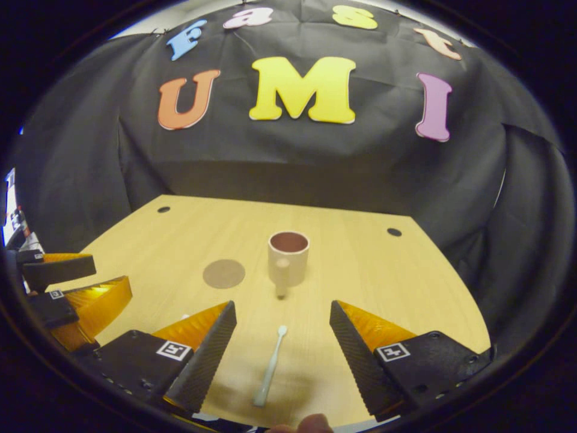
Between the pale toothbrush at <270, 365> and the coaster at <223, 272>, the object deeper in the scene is the coaster.
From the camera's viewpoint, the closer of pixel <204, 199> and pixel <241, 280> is pixel <241, 280>.
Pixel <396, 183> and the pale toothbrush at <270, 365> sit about 0.661 m from each other.
